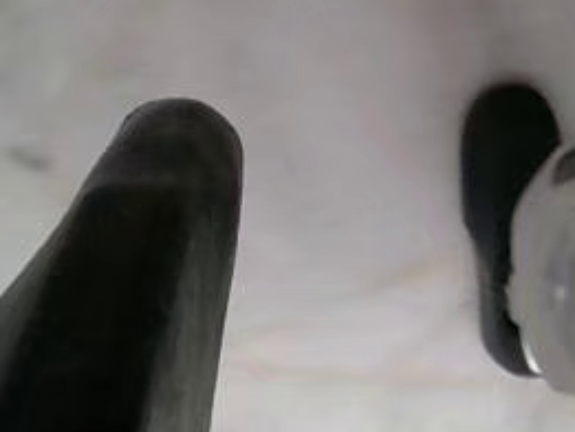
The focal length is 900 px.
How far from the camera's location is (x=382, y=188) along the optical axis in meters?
0.634

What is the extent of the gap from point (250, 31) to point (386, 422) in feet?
0.971

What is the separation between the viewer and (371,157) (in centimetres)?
63.1

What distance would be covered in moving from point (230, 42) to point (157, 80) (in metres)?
0.060

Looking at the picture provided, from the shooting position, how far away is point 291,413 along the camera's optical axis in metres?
0.678

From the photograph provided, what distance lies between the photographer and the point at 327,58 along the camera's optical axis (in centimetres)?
62.4

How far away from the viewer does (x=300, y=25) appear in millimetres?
623

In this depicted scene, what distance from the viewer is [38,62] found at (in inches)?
26.13

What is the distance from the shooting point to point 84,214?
8.7 cm

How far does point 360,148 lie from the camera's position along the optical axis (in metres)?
0.632

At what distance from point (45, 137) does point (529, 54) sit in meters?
0.355

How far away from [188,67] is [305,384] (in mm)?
244

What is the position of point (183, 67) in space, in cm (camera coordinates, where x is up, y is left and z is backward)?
(10.7, 7.4, -64.4)

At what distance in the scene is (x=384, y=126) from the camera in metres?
0.626

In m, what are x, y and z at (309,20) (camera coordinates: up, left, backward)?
(0.137, -0.016, -0.621)

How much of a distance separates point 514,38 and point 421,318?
20.8cm

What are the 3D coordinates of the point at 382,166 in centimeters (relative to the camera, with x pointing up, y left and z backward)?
(3.5, -6.7, -63.1)
